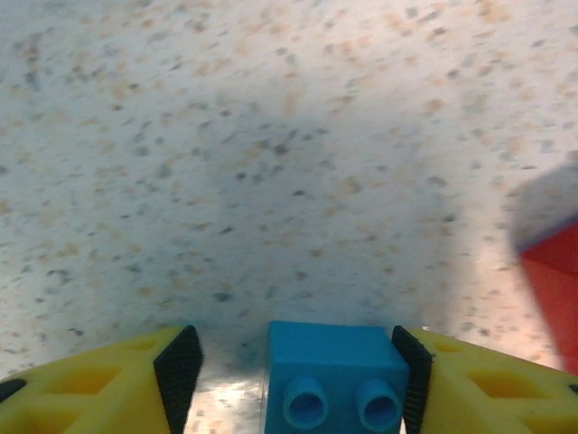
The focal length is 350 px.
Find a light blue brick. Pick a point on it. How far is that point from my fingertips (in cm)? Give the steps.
Where the fingertips would meet: at (293, 345), depth ≈ 9.3 cm
Light blue brick: at (334, 389), depth ≈ 7.9 cm
Forward = object depth - fingertip depth = 7.9 - 9.3 = -1.4 cm
Right of the fingertips ≈ 0.9 cm
Down from the fingertips ≈ 0.5 cm
Straight-line distance = √(forward² + right² + down²) = √((-1.4)² + 0.9² + 0.5²) = 1.7 cm
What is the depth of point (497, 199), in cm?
9.4
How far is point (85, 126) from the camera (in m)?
0.08
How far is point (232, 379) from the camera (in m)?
0.10
